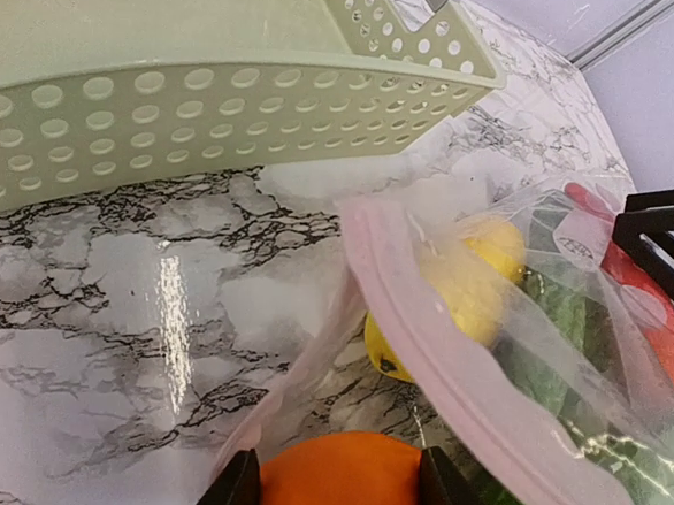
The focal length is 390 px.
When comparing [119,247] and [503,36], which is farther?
[503,36]

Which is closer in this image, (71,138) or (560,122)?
(71,138)

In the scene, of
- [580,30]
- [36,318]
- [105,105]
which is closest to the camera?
[105,105]

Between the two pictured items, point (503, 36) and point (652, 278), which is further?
point (503, 36)

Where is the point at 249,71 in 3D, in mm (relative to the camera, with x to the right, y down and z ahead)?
(-26, -54, 105)

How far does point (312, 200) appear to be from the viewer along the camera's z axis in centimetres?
19.2

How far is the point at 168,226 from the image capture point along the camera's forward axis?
0.154m

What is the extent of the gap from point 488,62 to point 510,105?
0.200 m

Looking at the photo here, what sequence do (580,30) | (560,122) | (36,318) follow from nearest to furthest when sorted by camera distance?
(36,318) → (560,122) → (580,30)

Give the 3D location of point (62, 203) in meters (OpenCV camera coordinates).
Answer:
(-0.115, -0.022, 0.134)

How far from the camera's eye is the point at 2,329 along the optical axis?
0.108m

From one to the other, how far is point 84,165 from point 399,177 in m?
0.168

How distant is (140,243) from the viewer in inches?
5.75

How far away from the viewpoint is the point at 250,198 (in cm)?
17.6

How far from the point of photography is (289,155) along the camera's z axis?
0.587 ft

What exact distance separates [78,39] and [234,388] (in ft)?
0.639

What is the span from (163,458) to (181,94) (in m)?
0.128

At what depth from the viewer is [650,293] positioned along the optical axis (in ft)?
0.472

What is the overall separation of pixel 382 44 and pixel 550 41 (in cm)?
51.8

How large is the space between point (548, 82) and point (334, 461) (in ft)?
1.708

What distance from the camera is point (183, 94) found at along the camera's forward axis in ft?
0.345

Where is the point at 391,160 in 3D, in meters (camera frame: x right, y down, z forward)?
(0.033, -0.055, 0.228)

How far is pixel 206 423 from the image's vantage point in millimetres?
135
